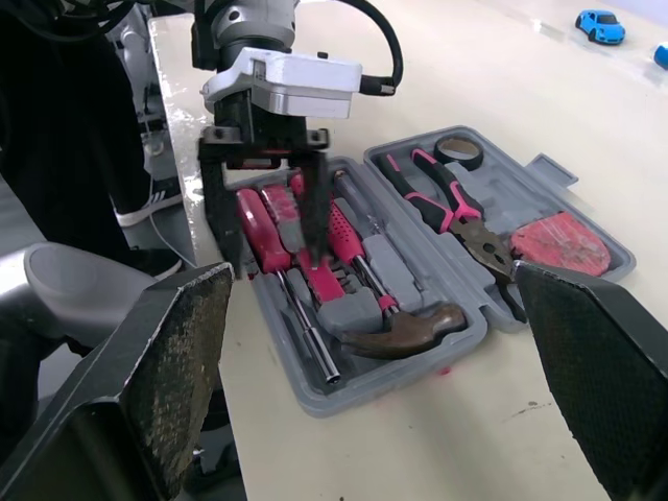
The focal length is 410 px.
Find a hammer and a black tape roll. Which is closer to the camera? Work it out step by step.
Hammer: at (411, 334), depth ≈ 23.7 cm
Black tape roll: at (453, 148), depth ≈ 37.3 cm
Depths: 23.7 < 37.3
Closer: hammer
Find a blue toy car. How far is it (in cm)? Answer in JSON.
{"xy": [599, 25], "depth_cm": 60.6}
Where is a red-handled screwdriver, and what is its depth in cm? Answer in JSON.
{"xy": [258, 227], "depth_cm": 29.2}
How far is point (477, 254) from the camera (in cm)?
28.1
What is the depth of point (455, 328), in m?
0.243
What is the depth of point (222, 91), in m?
0.223
